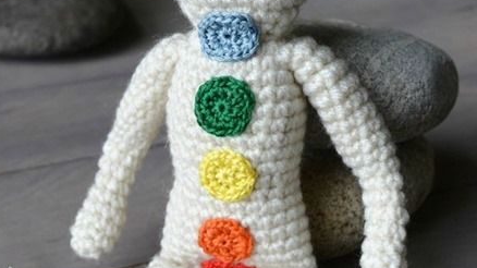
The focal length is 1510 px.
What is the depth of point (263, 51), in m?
0.56
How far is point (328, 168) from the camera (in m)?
0.62
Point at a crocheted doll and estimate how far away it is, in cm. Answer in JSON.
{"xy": [225, 219], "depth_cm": 57.9}
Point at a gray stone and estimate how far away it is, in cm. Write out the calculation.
Pixel: (390, 76)
Opposite edges: (295, 32), (452, 106)
Apparent size = sqrt((452 - 295)^2 + (106 - 32)^2) = 174 px
Actual size: about 7.1 cm
Depth = focal length * actual size / apparent size = 1510 * 7.1 / 174 = 61.6 cm
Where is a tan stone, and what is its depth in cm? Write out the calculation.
Pixel: (346, 196)
Opposite edges: (309, 220), (432, 155)
Apparent size = sqrt((432 - 309)^2 + (220 - 155)^2) = 139 px
Actual size: about 5.7 cm
Depth = focal length * actual size / apparent size = 1510 * 5.7 / 139 = 61.9 cm
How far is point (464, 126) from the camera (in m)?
0.76
